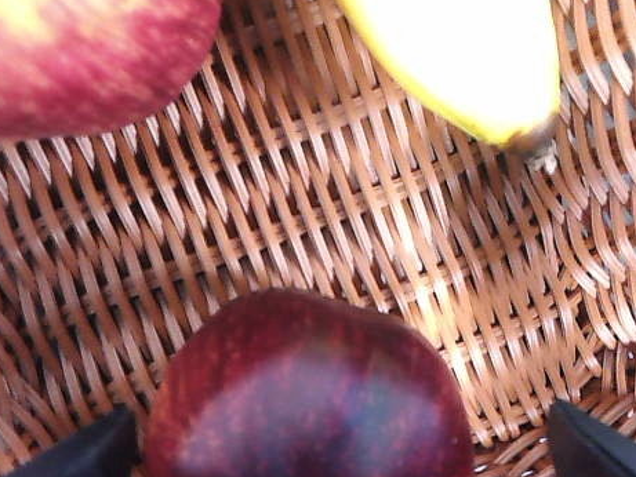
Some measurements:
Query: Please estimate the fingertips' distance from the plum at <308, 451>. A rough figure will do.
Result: approximately 3 centimeters
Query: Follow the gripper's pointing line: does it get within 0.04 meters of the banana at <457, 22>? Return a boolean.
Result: false
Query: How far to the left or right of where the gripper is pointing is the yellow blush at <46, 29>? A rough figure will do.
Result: 4 centimeters left
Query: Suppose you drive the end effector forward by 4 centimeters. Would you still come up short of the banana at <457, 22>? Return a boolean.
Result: false
